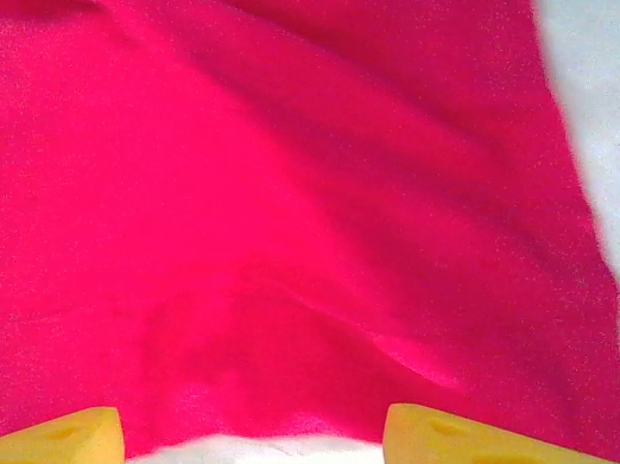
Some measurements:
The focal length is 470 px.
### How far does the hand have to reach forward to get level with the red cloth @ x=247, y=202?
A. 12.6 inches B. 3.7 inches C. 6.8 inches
C.

